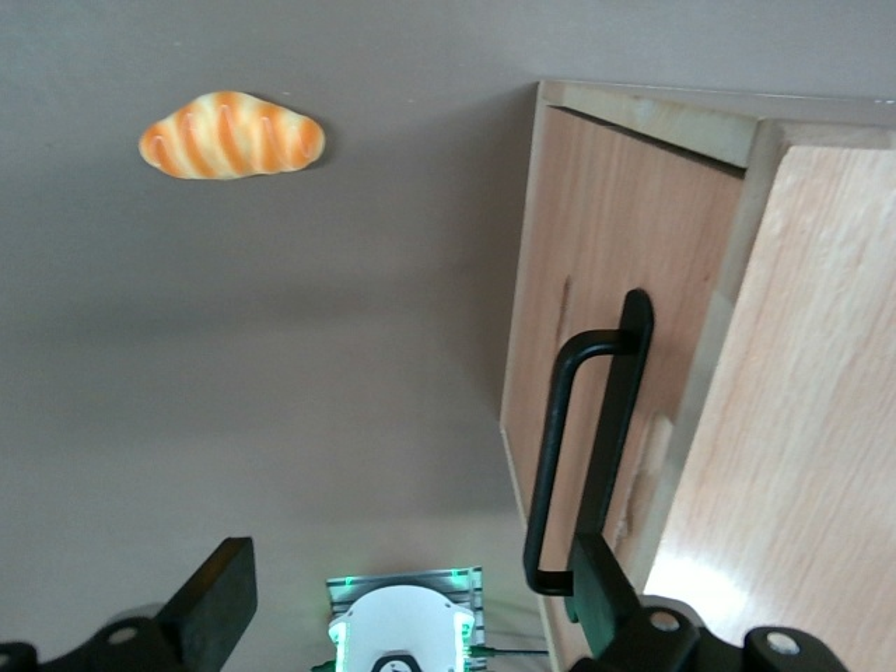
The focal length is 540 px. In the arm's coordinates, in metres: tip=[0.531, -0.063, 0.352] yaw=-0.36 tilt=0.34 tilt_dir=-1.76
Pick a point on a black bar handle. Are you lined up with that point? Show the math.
Black bar handle: at (552, 448)
Going straight down, the gripper lands at: (411, 210)
Offset right in the picture ≈ 0.065 m
Offset up in the picture ≈ -0.044 m
Picture right, in the arm's axes = (cos(yaw), sin(yaw)) = (cos(-0.36), sin(-0.36)) = (0.936, -0.352)
Picture up, in the arm's axes = (-sin(yaw), cos(yaw)) = (0.352, 0.936)
Move = offset right × picture right + offset up × picture up = 0.065 × (0.936, -0.352) + (-0.044) × (0.352, 0.936) = (0.045, -0.064) m
New position = tip + move = (0.531, -0.063) + (0.045, -0.064) = (0.576, -0.127) m
Length of the move = √(0.045² + (-0.064)²) = 0.078 m
Lined up (within 0.02 m)? 0.078 ≥ 0.02, so no
